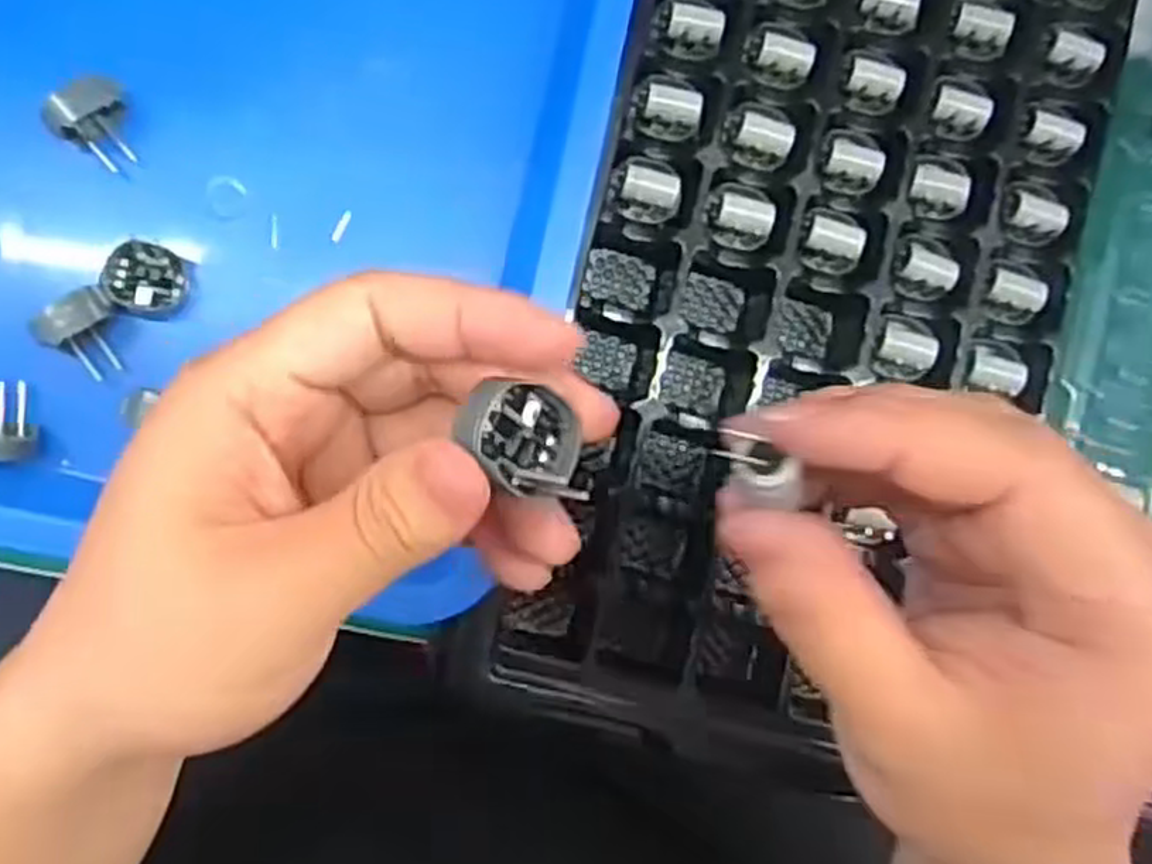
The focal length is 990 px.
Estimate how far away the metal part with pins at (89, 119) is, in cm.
36.2
